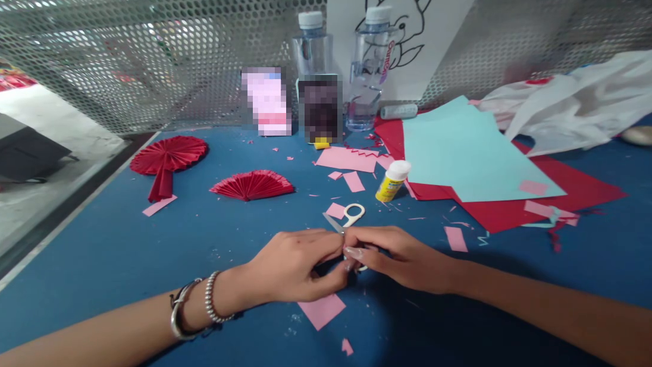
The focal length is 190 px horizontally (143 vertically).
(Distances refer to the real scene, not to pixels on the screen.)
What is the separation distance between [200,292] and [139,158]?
38.5cm

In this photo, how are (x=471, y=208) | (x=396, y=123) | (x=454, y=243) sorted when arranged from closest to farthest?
(x=454, y=243)
(x=471, y=208)
(x=396, y=123)

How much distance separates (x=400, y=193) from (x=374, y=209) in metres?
0.058

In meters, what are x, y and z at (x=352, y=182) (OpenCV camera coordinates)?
(0.043, -0.004, 0.315)

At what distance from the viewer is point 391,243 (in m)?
0.180

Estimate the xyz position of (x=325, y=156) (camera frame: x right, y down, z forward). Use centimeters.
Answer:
(-0.1, -7.1, 36.2)

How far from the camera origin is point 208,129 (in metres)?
0.453

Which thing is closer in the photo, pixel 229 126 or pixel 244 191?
pixel 244 191

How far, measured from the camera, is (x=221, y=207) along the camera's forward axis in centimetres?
28.7

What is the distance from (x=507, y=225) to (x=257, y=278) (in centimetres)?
31.4

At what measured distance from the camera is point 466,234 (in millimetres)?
251

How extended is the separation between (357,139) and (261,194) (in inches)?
9.78

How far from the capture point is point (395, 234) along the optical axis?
186 mm

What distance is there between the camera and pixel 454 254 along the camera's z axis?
0.768ft

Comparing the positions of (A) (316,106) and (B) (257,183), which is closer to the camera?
(B) (257,183)

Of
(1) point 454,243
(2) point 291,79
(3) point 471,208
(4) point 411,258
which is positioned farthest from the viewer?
(2) point 291,79

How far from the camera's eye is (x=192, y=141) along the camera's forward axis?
0.391 metres

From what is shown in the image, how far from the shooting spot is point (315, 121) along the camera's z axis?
1.151 feet

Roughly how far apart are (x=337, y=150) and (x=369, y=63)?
0.209 meters

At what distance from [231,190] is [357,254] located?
22.6 centimetres

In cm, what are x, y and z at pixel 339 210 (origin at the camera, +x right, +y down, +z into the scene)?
(1.9, 5.2, 27.5)

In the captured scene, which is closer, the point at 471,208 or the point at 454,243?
the point at 454,243

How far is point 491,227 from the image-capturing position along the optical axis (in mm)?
256
